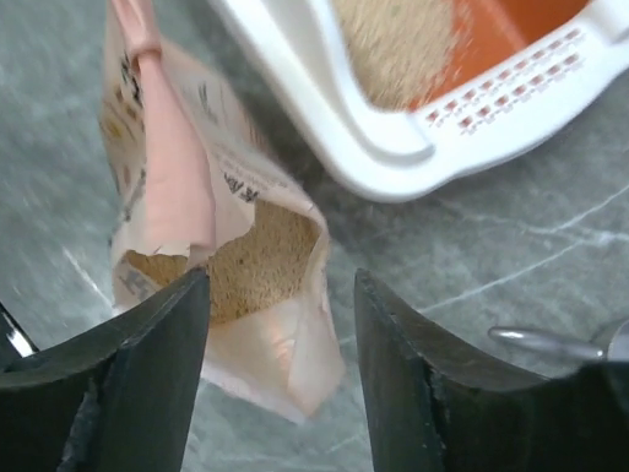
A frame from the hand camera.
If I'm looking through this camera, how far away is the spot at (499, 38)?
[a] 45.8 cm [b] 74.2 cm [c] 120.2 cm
[a] 45.8 cm
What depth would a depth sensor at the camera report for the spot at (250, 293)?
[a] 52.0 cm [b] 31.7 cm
[b] 31.7 cm
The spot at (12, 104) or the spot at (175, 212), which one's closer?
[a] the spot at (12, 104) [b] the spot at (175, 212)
[b] the spot at (175, 212)
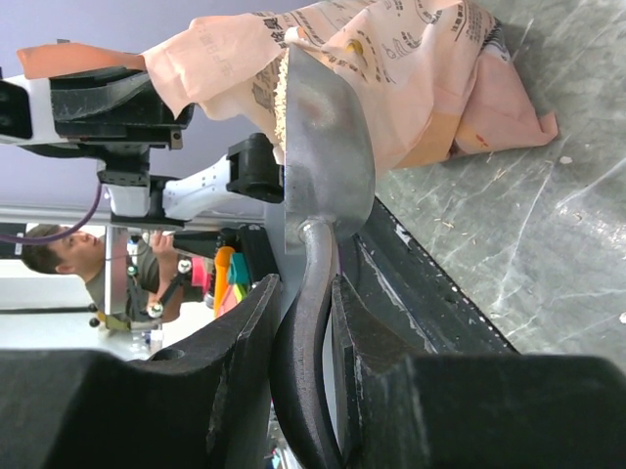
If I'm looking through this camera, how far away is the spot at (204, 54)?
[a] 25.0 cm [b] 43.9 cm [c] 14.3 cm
[a] 25.0 cm
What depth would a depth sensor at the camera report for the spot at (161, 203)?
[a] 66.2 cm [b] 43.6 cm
[a] 66.2 cm
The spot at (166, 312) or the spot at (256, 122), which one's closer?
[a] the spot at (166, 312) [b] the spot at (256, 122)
[b] the spot at (256, 122)
